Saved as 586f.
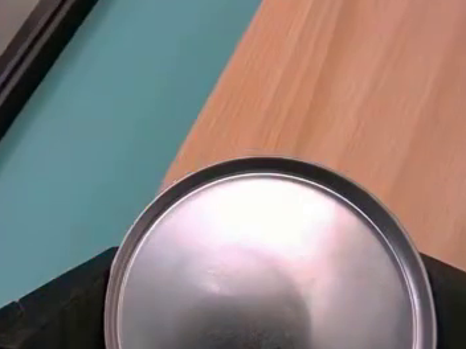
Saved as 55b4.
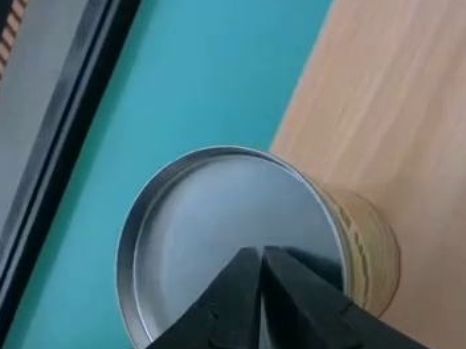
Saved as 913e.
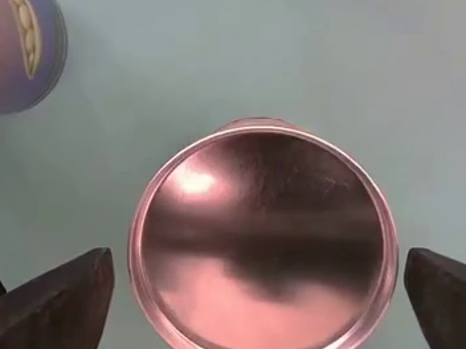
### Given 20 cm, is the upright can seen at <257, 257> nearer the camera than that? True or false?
True.

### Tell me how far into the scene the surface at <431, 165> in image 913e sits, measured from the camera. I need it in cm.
Roughly 19.9 cm.

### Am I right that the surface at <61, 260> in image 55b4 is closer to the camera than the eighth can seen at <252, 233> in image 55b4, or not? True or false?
False.

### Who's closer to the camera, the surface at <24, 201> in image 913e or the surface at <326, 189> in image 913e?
Should be the surface at <326, 189> in image 913e.

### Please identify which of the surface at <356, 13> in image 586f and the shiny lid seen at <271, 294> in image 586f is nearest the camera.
The shiny lid seen at <271, 294> in image 586f is the nearer one.

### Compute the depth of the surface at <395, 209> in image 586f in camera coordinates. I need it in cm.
Close to 21.0 cm.

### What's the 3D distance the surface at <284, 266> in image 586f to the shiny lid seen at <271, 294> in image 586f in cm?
I get 0.6 cm.

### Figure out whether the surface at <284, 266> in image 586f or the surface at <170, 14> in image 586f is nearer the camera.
Going with the surface at <284, 266> in image 586f.

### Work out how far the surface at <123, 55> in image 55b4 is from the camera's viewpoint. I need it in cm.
Looks like 31.7 cm.

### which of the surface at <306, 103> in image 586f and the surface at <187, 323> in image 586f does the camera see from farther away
The farther one is the surface at <306, 103> in image 586f.

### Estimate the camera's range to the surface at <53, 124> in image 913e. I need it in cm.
That's 19.9 cm.

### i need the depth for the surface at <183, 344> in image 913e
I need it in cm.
Roughly 11.1 cm from the viewpoint.

